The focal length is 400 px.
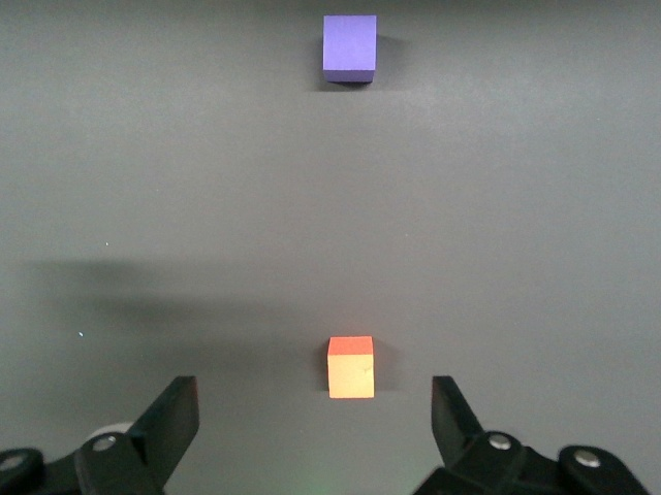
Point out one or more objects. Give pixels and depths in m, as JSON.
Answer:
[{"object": "orange block", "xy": [350, 369], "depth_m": 0.526}, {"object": "purple block", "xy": [348, 47], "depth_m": 0.456}]

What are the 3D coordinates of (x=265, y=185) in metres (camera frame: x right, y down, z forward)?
(-0.092, -0.087, 0.546)

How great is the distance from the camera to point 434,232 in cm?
54.5

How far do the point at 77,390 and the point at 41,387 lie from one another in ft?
0.191

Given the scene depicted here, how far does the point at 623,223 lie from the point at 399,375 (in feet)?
1.213

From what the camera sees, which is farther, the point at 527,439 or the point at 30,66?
the point at 527,439

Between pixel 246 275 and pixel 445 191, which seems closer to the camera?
pixel 445 191

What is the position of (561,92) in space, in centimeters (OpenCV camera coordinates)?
(29.1, -20.0, 50.5)

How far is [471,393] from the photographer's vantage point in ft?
1.916

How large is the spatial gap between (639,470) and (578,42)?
0.616 meters

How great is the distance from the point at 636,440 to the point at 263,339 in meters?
0.569

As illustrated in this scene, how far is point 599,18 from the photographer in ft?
1.601

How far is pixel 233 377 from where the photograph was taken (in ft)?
1.968

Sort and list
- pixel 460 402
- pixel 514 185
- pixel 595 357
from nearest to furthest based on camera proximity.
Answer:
pixel 460 402 → pixel 514 185 → pixel 595 357

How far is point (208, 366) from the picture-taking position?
0.599 m

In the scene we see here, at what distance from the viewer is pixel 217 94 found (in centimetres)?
52.8

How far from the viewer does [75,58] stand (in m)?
0.529

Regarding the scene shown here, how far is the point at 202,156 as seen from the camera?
21.40 inches
